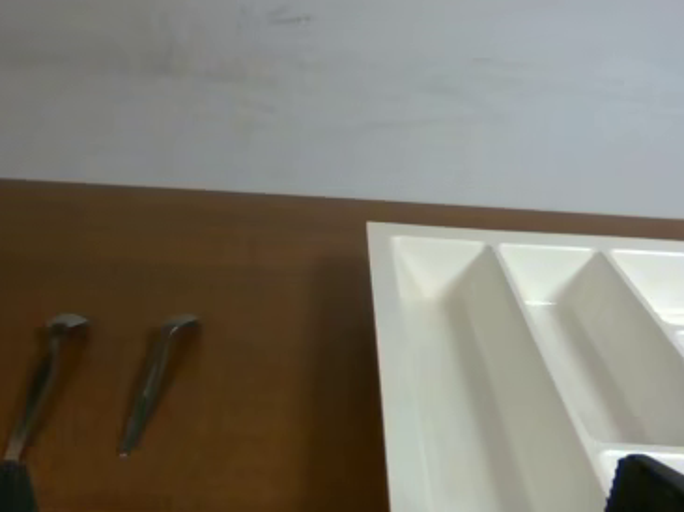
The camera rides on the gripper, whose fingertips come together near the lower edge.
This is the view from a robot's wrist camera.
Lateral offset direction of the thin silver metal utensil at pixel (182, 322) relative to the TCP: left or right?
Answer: left
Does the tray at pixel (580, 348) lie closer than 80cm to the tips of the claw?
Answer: yes
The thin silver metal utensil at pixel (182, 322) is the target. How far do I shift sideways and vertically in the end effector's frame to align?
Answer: left: 10.1cm, then down: 14.1cm
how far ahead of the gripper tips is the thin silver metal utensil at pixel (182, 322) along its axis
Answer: approx. 29.1cm
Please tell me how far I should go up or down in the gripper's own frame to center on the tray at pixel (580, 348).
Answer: down: 16.2cm
